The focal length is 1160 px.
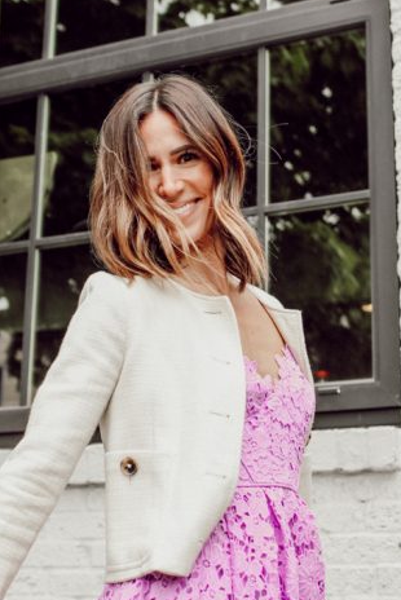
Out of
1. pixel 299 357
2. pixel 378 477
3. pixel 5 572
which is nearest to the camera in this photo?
pixel 5 572

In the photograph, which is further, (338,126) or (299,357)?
(338,126)

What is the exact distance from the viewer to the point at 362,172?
4.19 metres

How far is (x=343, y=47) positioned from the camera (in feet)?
12.8

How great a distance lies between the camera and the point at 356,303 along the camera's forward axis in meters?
3.87

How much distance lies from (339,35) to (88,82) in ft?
2.83

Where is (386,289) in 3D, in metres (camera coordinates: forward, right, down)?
(3.22, 0.51, -0.03)

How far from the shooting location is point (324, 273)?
3969 millimetres

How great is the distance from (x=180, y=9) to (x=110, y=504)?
9.67ft

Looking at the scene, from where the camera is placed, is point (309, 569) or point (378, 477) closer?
point (309, 569)

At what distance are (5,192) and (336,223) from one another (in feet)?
3.94

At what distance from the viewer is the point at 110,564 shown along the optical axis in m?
1.62

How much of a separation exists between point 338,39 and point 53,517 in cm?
178

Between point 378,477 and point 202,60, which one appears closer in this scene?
point 378,477

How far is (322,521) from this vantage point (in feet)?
9.88

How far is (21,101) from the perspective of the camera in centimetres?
405

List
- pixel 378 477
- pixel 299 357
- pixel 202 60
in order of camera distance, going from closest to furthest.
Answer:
pixel 299 357
pixel 378 477
pixel 202 60

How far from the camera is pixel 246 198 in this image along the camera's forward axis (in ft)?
11.9

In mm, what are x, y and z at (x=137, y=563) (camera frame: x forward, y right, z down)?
(1576, -85, 356)

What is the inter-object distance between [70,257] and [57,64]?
2.21 ft

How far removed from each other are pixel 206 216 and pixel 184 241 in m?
0.08

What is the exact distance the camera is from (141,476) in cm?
162

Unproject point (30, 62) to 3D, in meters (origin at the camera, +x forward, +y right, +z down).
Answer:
(4.05, -0.60, -0.84)
